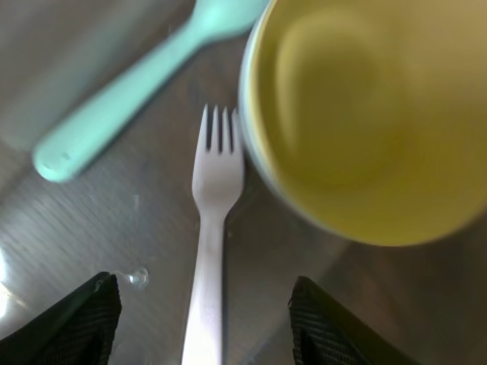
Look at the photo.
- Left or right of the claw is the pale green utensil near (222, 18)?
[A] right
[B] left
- A
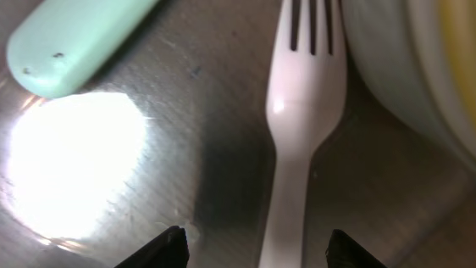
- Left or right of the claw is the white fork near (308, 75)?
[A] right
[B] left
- A
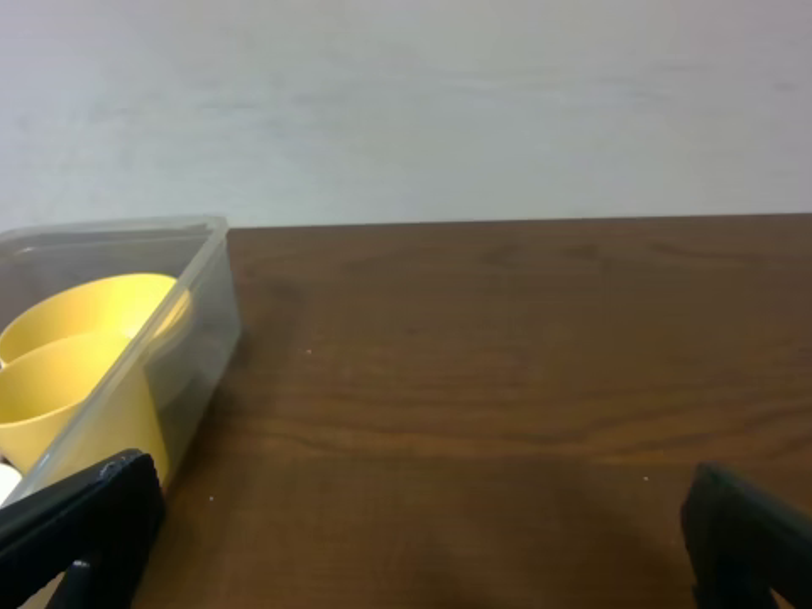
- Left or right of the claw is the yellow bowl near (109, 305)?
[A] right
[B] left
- B
